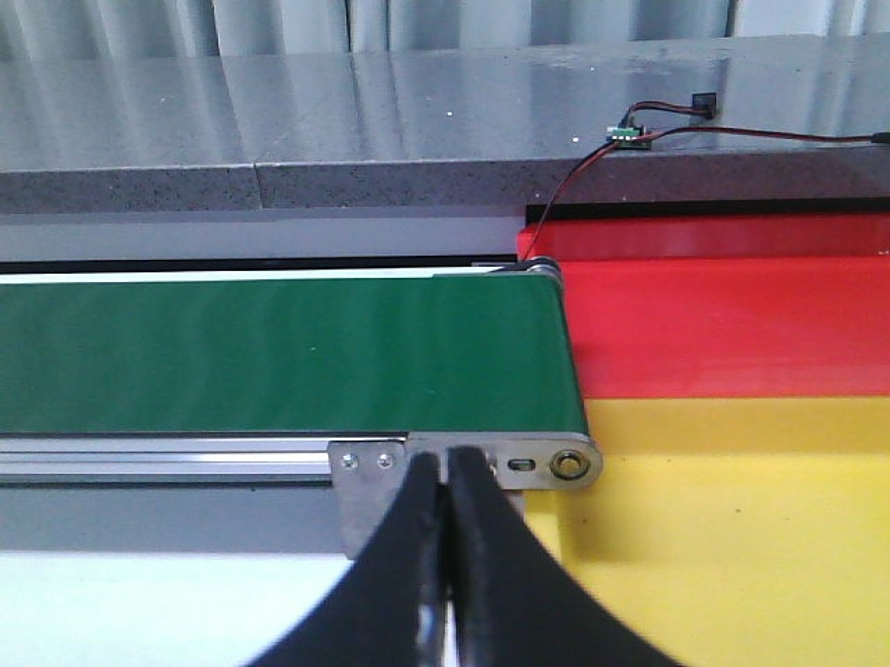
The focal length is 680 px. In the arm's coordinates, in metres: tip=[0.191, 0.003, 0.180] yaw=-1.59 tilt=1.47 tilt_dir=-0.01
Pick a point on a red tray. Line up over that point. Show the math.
Red tray: at (723, 313)
Spot straight below the gripper: below the image
Offset right in the image ≈ 0.187 m
Offset up in the image ≈ 0.358 m
Image right, in the arm's axes = (cos(yaw), sin(yaw)) = (cos(-1.59), sin(-1.59)) = (-0.019, -1.000)
Image up, in the arm's axes = (-sin(yaw), cos(yaw)) = (1.000, -0.019)
Move = offset right × image right + offset up × image up = 0.187 × (-0.019, -1.000) + 0.358 × (1.000, -0.019) = (0.354, -0.194) m
Target = tip + move = (0.191, 0.003) + (0.354, -0.194) = (0.545, -0.191) m
Length of the move = √(0.354² + (-0.194)²) = 0.404 m
Lined up before the move (within 0.02 m)? 0.404 ≥ 0.02, so no
